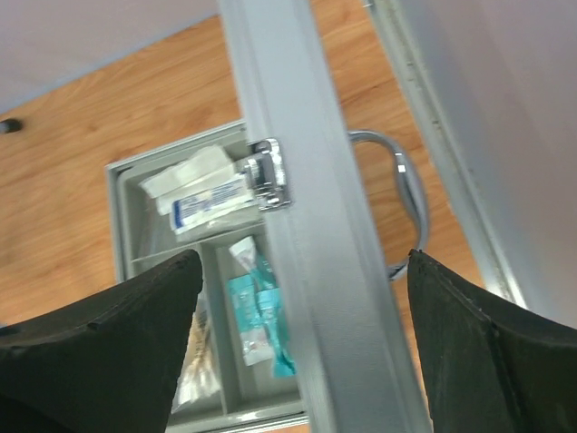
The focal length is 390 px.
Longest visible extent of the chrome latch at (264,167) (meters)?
0.027

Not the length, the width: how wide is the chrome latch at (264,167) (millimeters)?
14

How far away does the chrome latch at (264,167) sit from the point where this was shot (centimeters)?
15.0

